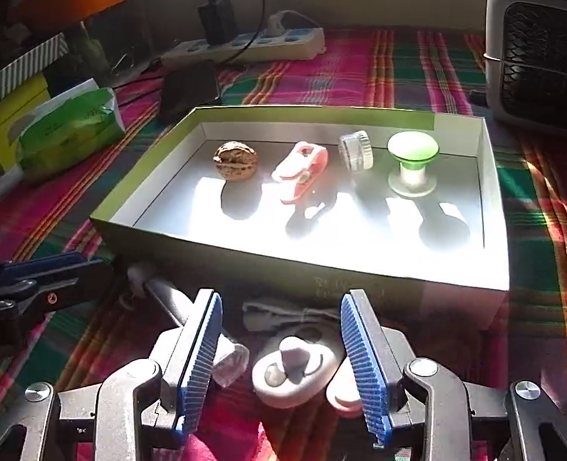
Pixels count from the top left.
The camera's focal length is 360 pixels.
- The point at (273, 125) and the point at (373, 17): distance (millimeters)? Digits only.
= 376
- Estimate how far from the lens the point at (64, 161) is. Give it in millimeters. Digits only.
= 340
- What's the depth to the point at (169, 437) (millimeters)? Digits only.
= 67
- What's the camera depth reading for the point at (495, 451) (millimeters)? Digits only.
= 64
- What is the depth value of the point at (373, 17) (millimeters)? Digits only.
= 506
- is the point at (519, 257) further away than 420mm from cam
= Nope
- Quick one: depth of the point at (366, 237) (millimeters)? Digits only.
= 210
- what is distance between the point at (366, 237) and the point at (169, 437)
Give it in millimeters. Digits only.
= 166
